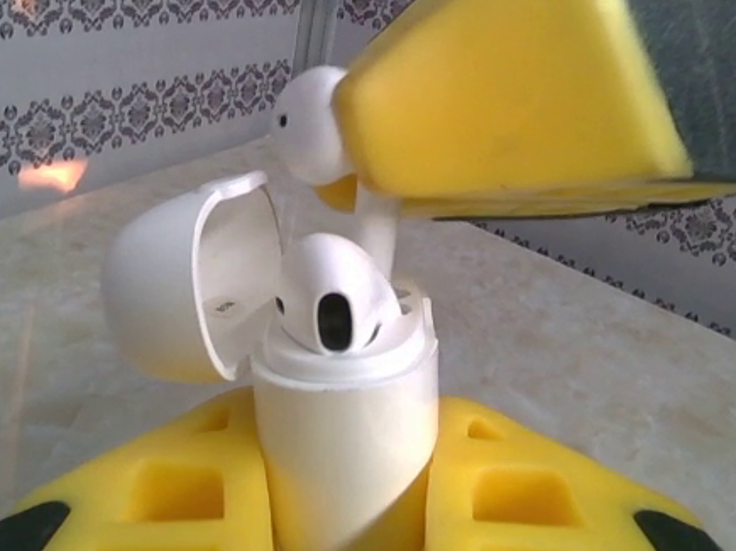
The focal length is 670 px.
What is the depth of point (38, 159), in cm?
66.1
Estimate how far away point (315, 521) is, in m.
0.069
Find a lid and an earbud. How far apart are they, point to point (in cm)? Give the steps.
Lid: pixel (190, 272), depth: about 6.7 cm
Earbud: pixel (335, 301), depth: about 6.9 cm
Gap across the image: about 1.5 cm
Depth gap = 6.9 - 6.7 = 0.2 cm
Total distance = sqrt(gap across the image^2 + depth gap^2) = sqrt(1.5^2 + 0.2^2) = 1.5 cm
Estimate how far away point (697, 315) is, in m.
0.739
